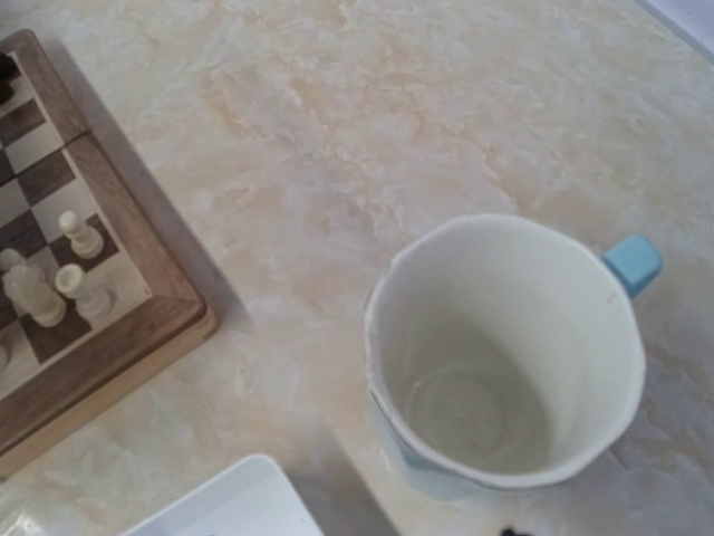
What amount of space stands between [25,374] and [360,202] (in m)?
0.194

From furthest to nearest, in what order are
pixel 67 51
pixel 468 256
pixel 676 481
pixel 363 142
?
pixel 67 51 → pixel 363 142 → pixel 676 481 → pixel 468 256

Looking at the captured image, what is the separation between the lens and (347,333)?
0.278 meters

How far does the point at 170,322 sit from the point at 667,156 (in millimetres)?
306

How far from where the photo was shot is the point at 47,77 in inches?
13.35

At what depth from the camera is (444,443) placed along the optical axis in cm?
24.5

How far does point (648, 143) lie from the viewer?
13.07 inches

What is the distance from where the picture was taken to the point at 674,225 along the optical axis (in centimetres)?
30.3

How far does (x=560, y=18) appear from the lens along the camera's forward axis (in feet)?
1.278

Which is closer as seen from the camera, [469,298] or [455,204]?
[469,298]

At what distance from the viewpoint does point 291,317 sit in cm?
28.3

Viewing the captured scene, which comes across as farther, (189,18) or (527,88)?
(189,18)

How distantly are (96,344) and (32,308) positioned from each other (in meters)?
0.034

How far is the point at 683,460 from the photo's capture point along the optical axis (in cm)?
24.2

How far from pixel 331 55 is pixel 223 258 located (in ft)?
0.545

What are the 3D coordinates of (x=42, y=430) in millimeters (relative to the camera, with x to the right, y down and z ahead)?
(-142, 74, 237)

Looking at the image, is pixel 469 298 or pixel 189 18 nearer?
pixel 469 298

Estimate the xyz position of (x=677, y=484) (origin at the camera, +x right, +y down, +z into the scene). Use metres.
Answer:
(0.154, 0.102, 0.237)

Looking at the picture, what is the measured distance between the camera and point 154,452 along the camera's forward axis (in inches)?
9.91

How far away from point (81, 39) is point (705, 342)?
46.4 cm

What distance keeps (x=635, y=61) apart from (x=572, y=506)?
11.99 inches

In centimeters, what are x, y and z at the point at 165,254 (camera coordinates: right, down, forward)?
(-9.2, -0.7, 27.3)

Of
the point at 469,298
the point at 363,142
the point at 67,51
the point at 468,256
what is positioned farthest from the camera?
the point at 67,51
